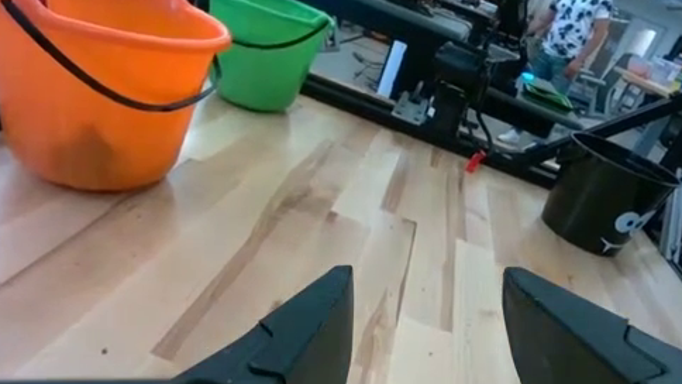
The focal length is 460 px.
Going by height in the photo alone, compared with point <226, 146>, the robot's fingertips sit lower.
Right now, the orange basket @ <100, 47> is 26 cm from the gripper tips.
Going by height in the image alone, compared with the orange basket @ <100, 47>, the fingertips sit lower.
